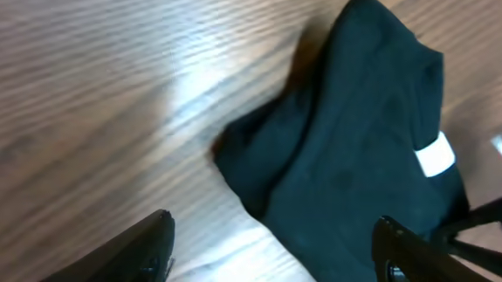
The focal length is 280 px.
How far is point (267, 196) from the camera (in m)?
0.20
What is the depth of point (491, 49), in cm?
30.1
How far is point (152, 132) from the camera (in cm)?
18.0
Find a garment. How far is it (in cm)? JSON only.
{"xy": [318, 162], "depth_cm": 22.0}
